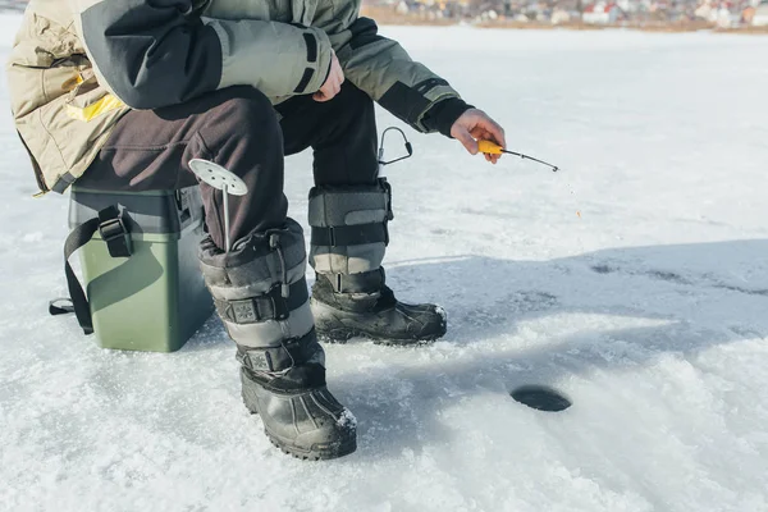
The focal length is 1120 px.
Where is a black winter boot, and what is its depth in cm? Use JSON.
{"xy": [279, 342], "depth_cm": 198.6}
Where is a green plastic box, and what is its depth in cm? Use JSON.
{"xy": [150, 270], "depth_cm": 221.4}
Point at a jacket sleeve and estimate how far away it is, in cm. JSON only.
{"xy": [396, 77], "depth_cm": 227.8}
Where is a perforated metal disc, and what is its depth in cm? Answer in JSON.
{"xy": [218, 177], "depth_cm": 185.9}
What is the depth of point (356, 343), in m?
2.352
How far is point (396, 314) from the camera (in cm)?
233.3
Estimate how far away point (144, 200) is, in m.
2.159
